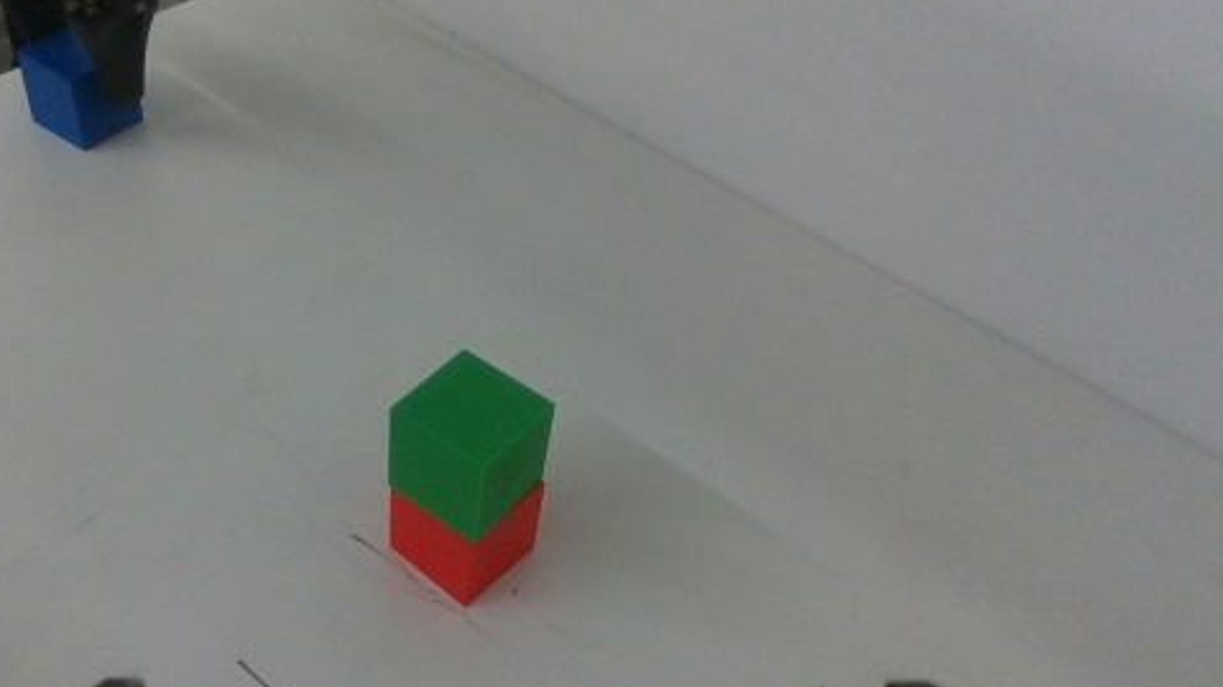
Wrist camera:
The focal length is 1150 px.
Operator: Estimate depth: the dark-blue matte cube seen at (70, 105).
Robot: 0.716 metres
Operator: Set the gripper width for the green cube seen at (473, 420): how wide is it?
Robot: 0.070 metres
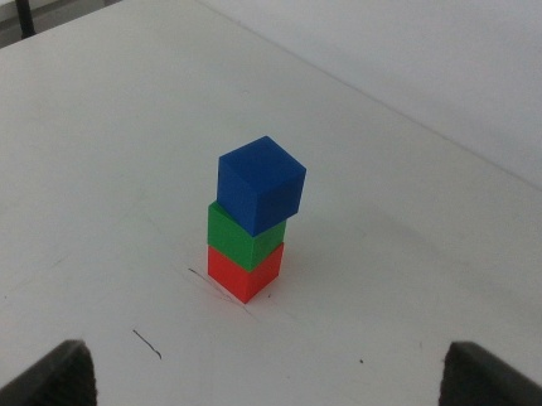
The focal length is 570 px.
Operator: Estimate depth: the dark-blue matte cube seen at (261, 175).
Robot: 0.437 metres
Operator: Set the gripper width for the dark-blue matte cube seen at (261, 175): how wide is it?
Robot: 0.072 metres
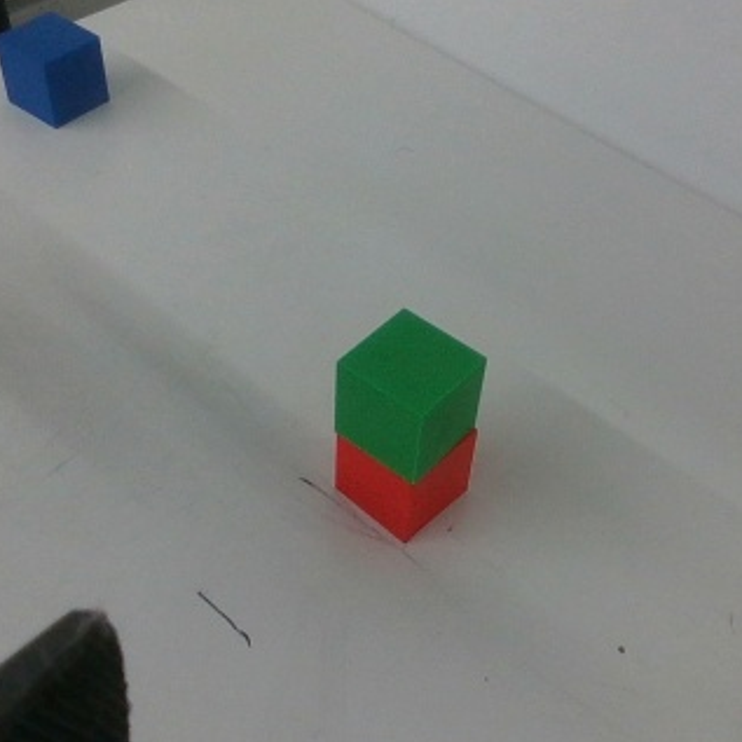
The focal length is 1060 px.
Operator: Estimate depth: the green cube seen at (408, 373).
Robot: 0.471 metres
